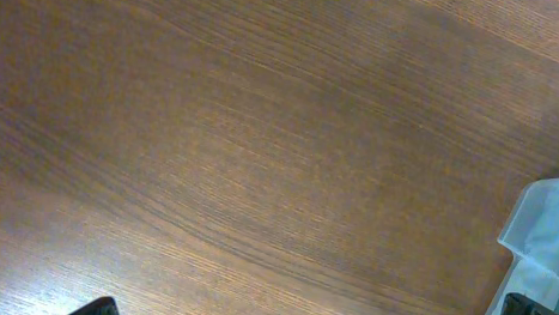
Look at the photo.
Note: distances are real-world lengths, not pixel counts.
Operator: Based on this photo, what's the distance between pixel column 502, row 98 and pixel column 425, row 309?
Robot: Close to 20.2 centimeters.
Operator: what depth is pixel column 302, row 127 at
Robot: The camera is 34.5 centimeters from pixel column 302, row 127.
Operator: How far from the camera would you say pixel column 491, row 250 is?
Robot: Close to 33.2 centimeters.
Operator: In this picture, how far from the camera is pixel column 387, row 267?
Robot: 33.7 centimeters, roughly.
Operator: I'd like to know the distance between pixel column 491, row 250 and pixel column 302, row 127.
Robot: My estimate is 20.4 centimeters.
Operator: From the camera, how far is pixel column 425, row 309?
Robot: Around 33.4 centimeters.
